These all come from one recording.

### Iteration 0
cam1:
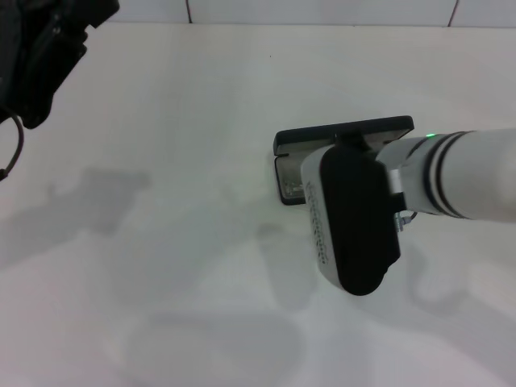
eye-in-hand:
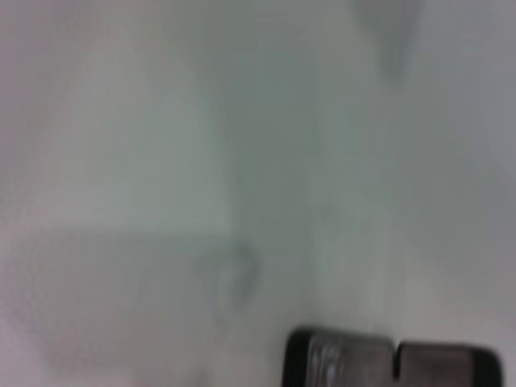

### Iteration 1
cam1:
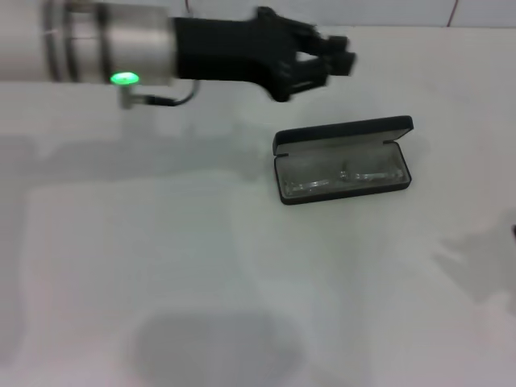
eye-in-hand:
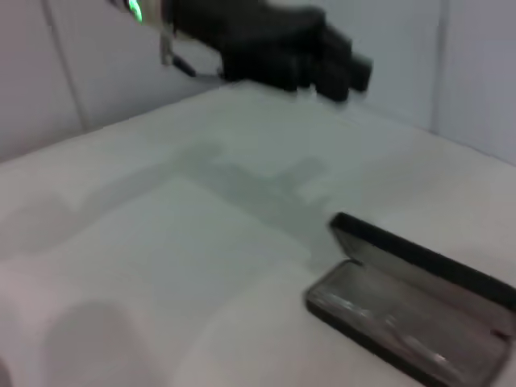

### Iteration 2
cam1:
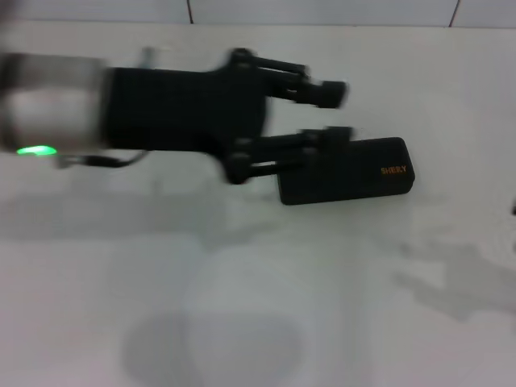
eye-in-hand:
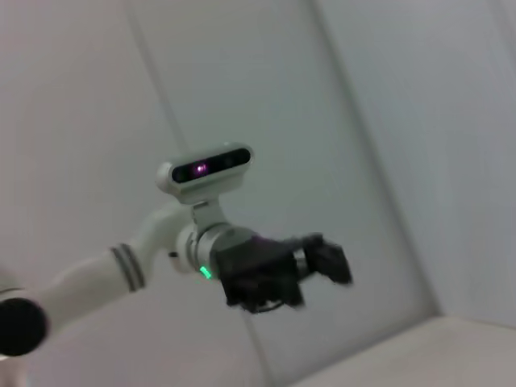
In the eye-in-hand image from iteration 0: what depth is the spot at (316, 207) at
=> Close to 27.5 centimeters.
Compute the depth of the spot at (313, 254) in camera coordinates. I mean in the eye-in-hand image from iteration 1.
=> Depth: 49.0 centimeters.
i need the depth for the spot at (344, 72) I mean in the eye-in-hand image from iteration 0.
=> The spot at (344, 72) sits about 31.8 centimeters away.
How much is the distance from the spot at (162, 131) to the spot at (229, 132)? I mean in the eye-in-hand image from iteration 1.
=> Close to 10.9 centimeters.
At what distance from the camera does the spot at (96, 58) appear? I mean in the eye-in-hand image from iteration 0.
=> 21.2 centimeters from the camera.
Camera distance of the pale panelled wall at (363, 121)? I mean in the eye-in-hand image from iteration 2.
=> Maybe 97.7 centimeters.
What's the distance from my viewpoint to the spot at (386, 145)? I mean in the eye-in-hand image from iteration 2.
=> 92.4 centimeters.
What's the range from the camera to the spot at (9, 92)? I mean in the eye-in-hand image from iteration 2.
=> The camera is 84.6 centimeters from the spot at (9, 92).
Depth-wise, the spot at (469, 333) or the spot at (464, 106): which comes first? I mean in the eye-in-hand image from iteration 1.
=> That's the spot at (469, 333).
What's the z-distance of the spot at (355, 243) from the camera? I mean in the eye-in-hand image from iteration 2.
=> About 99.5 centimeters from the camera.
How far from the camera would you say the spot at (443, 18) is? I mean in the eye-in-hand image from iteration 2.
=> Roughly 69.6 centimeters from the viewpoint.
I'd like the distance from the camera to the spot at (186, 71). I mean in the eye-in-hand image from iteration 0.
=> The depth is 23.9 centimeters.
